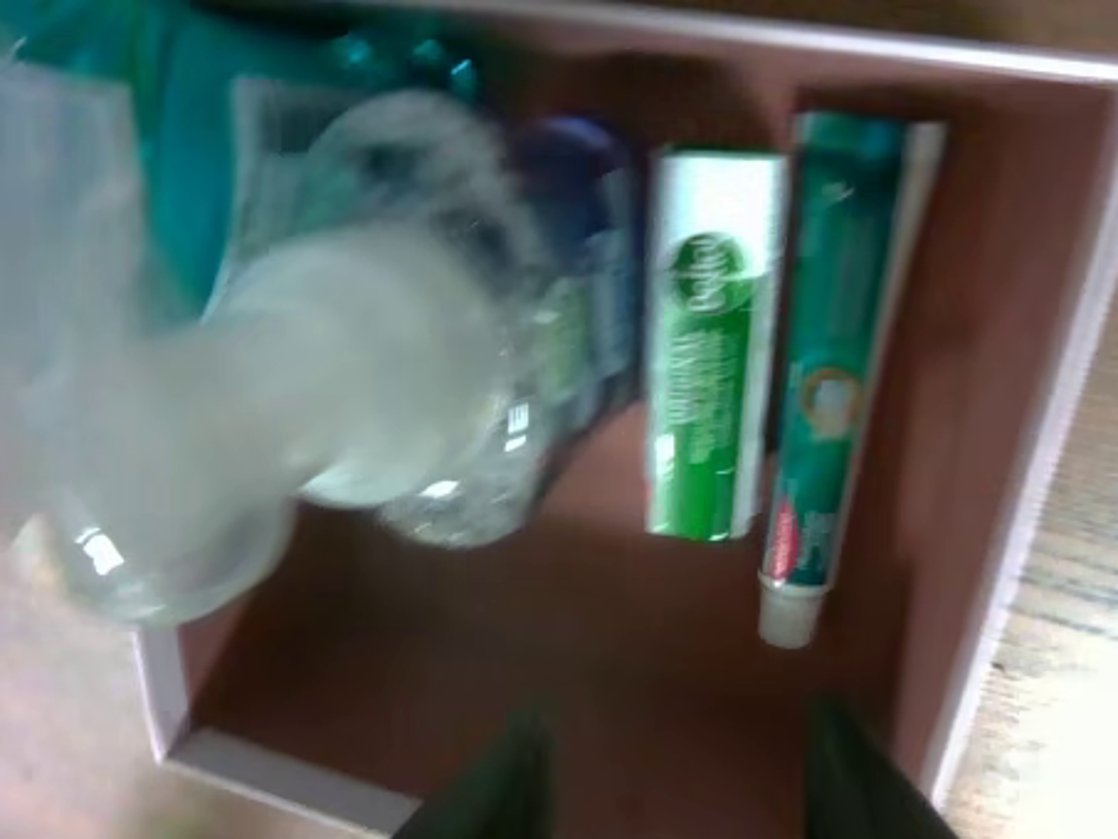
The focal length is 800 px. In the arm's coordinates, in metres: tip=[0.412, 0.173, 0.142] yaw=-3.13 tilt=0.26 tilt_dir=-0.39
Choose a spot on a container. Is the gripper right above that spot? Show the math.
Container: at (1079, 346)
Going straight down, the gripper lands at: (759, 465)
Offset right in the picture ≈ 0.053 m
Offset up in the picture ≈ 0.037 m
Picture right, in the arm's axes = (cos(yaw), sin(yaw)) = (cos(-3.13), sin(-3.13)) = (-1.000, -0.012)
Picture up, in the arm's axes = (-sin(yaw), cos(yaw)) = (0.012, -1.000)
Move = offset right × picture right + offset up × picture up = 0.053 × (-1.000, -0.012) + 0.037 × (0.012, -1.000) = (-0.053, -0.038) m
Target = tip + move = (0.412, 0.173) + (-0.053, -0.038) = (0.359, 0.135) m
Distance to move = √((-0.053)² + (-0.038)²) = 0.065 m
Lined up (within 0.02 m)? 0.065 ≥ 0.02, so no
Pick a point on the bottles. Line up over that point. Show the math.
Bottles: at (368, 393)
Going straight down, the gripper lands at: (759, 465)
Offset right in the picture ≈ -0.046 m
Offset up in the picture ≈ 0.034 m
Picture right, in the arm's axes = (cos(yaw), sin(yaw)) = (cos(-3.13), sin(-3.13)) = (-1.000, -0.012)
Picture up, in the arm's axes = (-sin(yaw), cos(yaw)) = (0.012, -1.000)
Move = offset right × picture right + offset up × picture up = -0.046 × (-1.000, -0.012) + 0.034 × (0.012, -1.000) = (0.046, -0.033) m
Target = tip + move = (0.412, 0.173) + (0.046, -0.033) = (0.458, 0.140) m
Distance to move = √(0.046² + (-0.033)²) = 0.057 m
Lined up already (within 0.02 m)? 0.057 ≥ 0.02, so no
